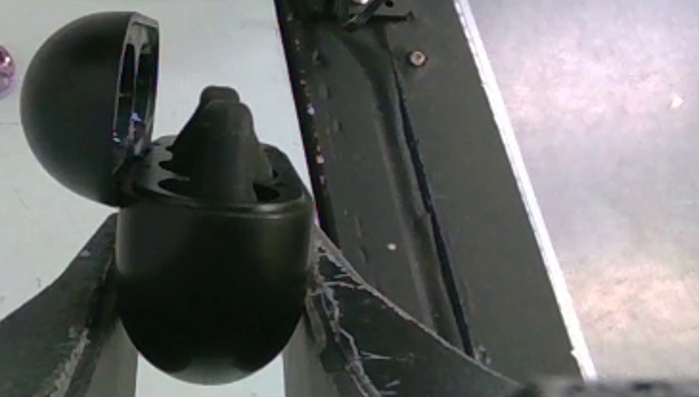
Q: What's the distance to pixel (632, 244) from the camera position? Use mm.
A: 506 mm
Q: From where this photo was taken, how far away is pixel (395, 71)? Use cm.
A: 50.5 cm
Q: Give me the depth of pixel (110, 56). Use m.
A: 0.094 m
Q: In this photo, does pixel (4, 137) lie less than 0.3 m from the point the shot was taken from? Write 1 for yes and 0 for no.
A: 0
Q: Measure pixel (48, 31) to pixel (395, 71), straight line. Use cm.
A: 20.6 cm
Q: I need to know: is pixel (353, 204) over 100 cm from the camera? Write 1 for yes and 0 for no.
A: 0
